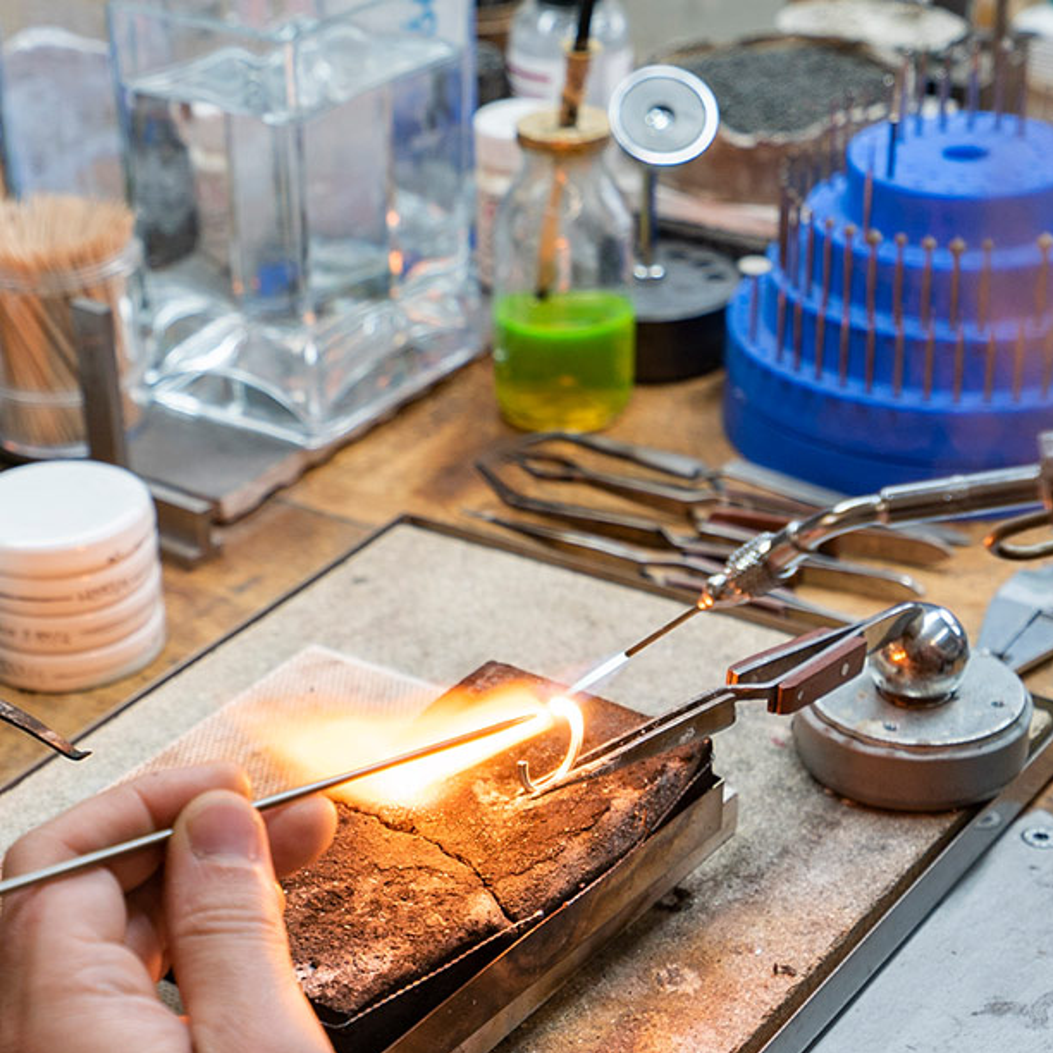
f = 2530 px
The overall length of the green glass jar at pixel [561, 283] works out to 0.126 metres.
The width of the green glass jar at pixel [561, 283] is 0.055 metres.
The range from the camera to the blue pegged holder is 0.943 metres.
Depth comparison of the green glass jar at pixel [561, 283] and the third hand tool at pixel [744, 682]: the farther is the green glass jar.
